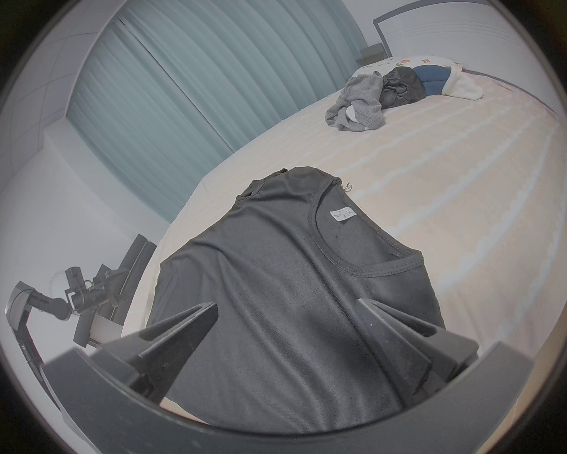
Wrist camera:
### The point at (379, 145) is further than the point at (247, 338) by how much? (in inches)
about 4 inches

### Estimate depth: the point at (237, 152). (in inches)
about 45 inches

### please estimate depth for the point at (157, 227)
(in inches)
about 77 inches

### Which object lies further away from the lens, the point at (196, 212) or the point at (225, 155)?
the point at (225, 155)

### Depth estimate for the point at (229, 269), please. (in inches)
about 10 inches

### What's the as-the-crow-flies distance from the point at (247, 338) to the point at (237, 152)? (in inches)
about 50 inches

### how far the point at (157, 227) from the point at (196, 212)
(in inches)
about 79 inches

